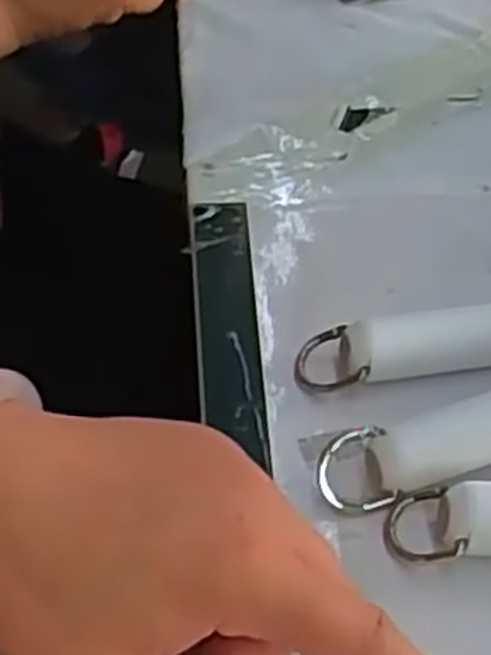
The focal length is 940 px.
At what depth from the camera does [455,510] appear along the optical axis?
30.8 cm

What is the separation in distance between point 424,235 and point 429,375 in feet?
0.288

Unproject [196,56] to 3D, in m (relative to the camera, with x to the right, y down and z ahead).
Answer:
(-0.025, -0.146, 0.529)

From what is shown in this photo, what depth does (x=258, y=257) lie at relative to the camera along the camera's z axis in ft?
1.380

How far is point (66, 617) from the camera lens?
226mm

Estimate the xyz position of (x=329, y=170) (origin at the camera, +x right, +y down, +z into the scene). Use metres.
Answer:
(0.042, -0.076, 0.466)

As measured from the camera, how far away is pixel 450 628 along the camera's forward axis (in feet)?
0.970

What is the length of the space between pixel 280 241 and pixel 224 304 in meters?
0.048

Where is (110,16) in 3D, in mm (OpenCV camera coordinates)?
(-70, -163, 521)

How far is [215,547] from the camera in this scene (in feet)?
0.746

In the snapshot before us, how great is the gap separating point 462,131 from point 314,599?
0.325m

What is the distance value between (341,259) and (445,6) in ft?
0.831

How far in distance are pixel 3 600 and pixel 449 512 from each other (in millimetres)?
151

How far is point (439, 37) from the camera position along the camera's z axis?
0.562 meters

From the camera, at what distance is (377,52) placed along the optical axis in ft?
1.794

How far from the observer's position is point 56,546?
0.228 meters

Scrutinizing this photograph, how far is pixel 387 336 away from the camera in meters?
0.362

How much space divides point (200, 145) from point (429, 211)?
4.63 inches
